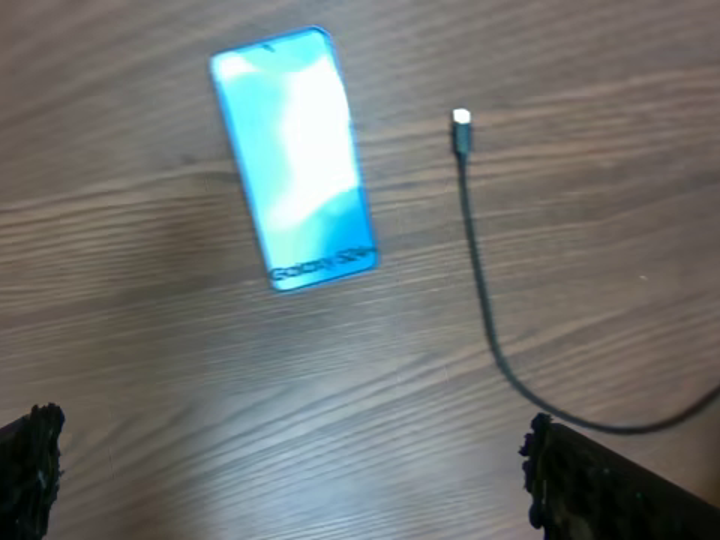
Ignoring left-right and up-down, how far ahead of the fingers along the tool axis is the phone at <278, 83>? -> 25.2 cm.
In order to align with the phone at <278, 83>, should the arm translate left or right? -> Left.
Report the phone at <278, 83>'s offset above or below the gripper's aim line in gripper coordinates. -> 4.4 cm up.
